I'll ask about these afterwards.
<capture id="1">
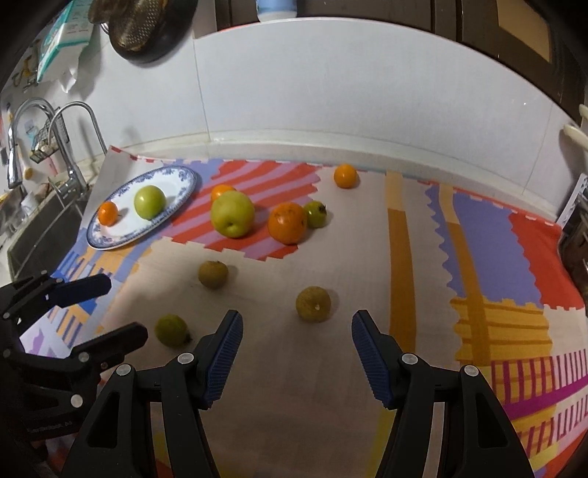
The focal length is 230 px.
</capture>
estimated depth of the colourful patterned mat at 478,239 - 23 centimetres
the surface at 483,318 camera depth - 16 centimetres
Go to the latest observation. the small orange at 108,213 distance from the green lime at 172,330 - 26 centimetres
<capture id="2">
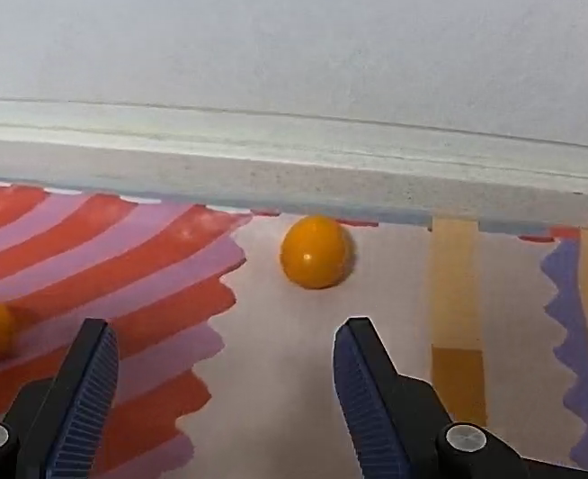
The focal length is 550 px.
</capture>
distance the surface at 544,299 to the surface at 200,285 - 18 centimetres
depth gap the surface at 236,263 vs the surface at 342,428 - 7 centimetres
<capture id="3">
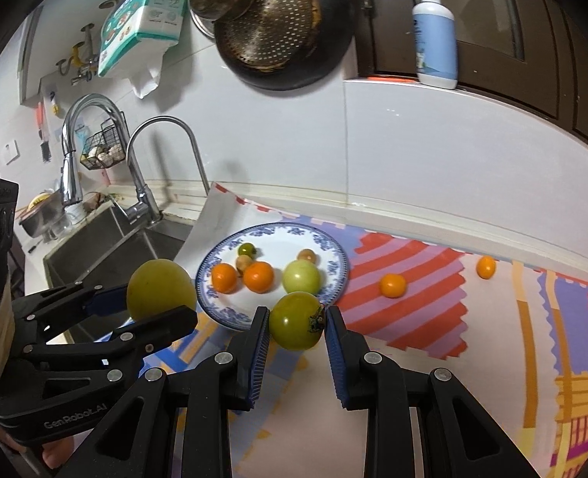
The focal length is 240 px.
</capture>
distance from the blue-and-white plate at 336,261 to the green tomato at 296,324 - 23 centimetres
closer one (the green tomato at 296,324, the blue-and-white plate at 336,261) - the green tomato
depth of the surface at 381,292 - 28 centimetres
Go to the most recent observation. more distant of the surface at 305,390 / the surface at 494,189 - the surface at 494,189
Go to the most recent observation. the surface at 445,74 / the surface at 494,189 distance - 18 centimetres
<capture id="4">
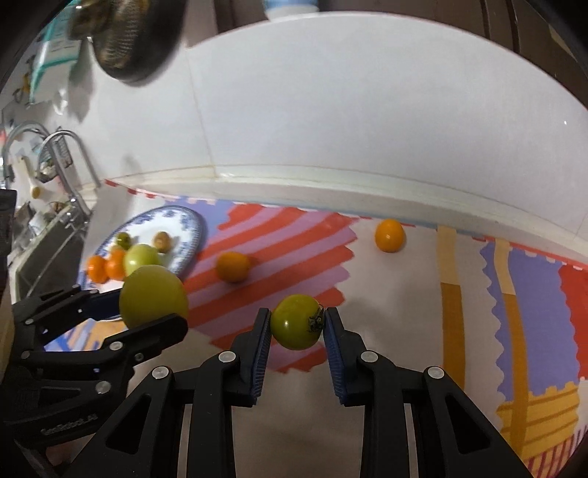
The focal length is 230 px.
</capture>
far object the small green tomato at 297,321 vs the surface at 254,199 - the surface at 254,199
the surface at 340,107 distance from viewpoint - 19 centimetres
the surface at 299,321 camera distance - 10 centimetres
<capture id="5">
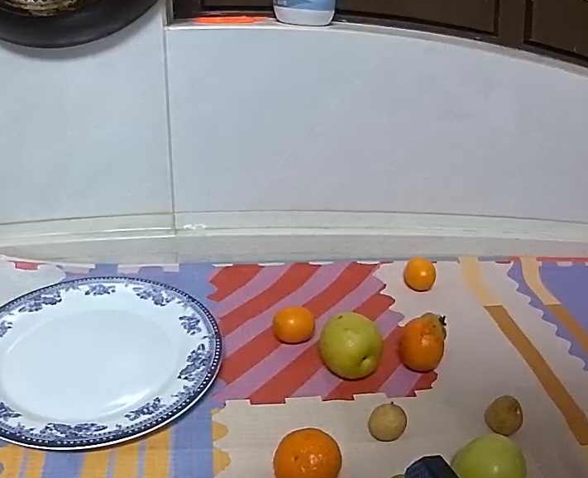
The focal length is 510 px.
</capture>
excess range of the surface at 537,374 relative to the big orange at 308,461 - 14 centimetres
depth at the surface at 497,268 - 56 centimetres
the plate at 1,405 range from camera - 30 centimetres
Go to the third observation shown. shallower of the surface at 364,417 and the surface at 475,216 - the surface at 364,417
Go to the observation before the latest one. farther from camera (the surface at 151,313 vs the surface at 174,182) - the surface at 174,182
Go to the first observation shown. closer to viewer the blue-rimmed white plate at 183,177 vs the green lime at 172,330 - the green lime
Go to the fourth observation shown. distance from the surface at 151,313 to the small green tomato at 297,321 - 9 centimetres
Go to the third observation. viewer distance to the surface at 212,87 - 36 centimetres
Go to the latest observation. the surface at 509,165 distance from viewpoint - 54 centimetres
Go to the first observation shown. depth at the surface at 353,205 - 28 centimetres
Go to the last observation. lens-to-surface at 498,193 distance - 55 centimetres
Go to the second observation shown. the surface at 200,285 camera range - 28 centimetres
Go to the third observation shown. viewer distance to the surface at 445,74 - 21 centimetres
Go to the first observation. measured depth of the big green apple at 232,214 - 22 centimetres
